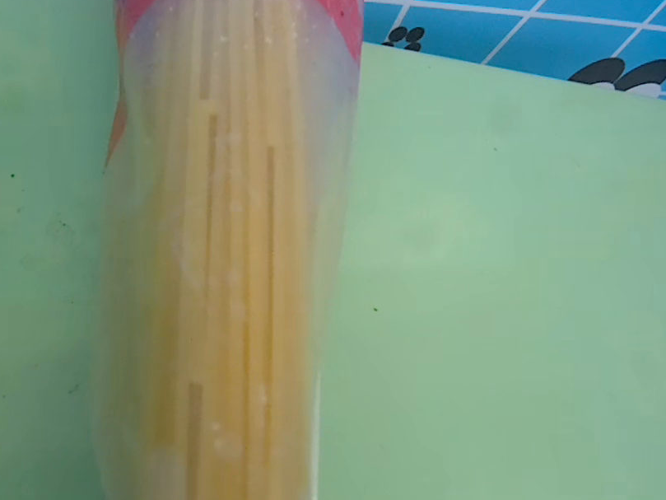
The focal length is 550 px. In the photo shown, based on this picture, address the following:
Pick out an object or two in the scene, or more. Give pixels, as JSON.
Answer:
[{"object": "red pasta package", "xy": [232, 227]}]

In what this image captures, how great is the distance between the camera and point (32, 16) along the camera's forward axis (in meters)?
0.155

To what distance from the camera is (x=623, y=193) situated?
0.724 feet

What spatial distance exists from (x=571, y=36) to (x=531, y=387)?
42.8 cm

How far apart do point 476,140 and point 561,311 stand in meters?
0.059

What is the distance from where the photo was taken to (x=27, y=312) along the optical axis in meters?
0.123

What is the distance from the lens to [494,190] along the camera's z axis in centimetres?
20.0

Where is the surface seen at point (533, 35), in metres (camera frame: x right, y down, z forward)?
(0.156, -0.165, 0.503)

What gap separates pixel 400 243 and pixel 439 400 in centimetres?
4.4

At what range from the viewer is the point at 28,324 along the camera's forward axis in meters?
0.121

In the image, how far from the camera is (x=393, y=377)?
15.8cm

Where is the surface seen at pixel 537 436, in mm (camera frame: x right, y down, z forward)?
(53, 47, 167)

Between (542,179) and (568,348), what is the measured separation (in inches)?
2.23

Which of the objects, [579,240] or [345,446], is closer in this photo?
[345,446]

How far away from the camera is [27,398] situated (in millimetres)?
115

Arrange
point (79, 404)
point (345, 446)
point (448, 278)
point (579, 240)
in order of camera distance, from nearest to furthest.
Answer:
point (79, 404)
point (345, 446)
point (448, 278)
point (579, 240)

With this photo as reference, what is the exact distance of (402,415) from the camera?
155 millimetres
